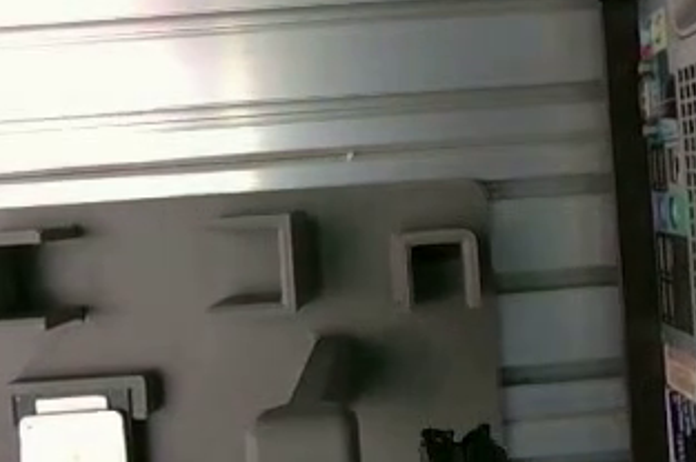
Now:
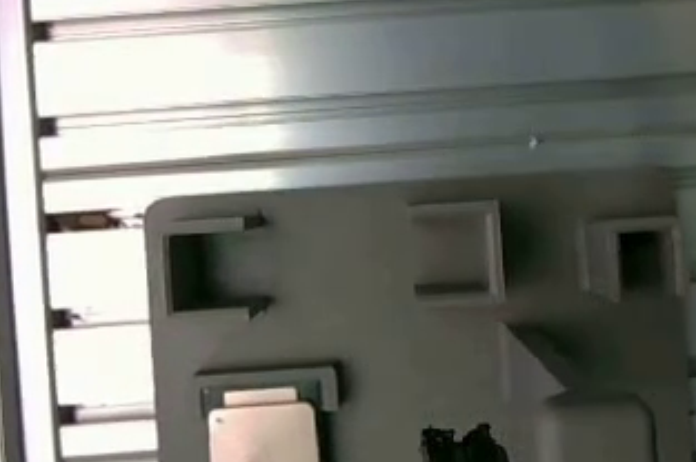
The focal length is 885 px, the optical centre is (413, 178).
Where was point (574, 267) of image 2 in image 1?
[388, 278]
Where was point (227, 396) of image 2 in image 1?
[39, 404]
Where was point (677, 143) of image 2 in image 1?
[493, 156]
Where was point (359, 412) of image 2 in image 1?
[173, 419]
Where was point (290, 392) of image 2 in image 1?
[99, 400]
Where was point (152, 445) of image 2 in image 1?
out of view
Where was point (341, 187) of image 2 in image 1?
[158, 199]
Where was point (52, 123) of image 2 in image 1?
out of view
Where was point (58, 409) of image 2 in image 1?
out of view
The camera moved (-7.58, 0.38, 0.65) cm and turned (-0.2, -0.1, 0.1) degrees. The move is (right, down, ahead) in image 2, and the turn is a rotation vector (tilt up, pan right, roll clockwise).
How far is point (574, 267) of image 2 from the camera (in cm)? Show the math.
Same point in image 1: (388, 278)
Lens distortion: small
Corrected for the turn = (388, 278) rotated by (0.2, 0.1, -0.1) degrees = (390, 275)
Disparity in x = 390 - 574 = -184 px
Pixels from centre = 390 - 413 = -23 px
Depth = (focal length · move right - pixels from centre · move ahead) / disparity = (885 · (-7.58) - (-23) · 0.65) / (-184) = (-6708.3 - (-14.95)) / (-184) = -6693.35 / (-184) = 36.4 cm
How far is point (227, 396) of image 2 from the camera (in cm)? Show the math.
Same point in image 1: (39, 404)
Lens distortion: small
Corrected for the turn = (39, 404) rotated by (0.2, 0.1, -0.1) degrees = (42, 401)
Disparity in x = 42 - 227 = -185 px
Pixels from centre = 42 - 413 = -371 px
Depth = (focal length · move right - pixels from centre · move ahead) / disparity = (885 · (-7.58) - (-371) · 0.65) / (-185) = (-6708.3 - (-241.15)) / (-185) = -6467.15 / (-185) = 35.0 cm
